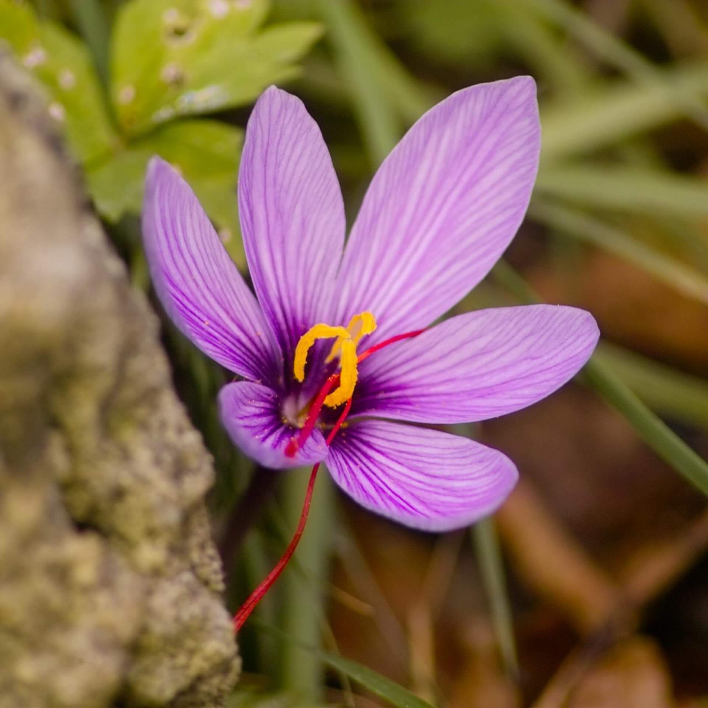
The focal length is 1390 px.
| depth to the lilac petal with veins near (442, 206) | 19.0 cm |
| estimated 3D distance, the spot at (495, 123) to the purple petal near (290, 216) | 3.0 cm |
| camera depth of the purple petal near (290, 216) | 18.7 cm |
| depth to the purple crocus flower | 19.7 cm |
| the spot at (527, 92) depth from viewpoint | 18.3 cm |
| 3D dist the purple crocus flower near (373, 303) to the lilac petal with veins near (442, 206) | 1.7 cm |
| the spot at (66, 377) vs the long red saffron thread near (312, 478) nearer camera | The spot at (66, 377) |
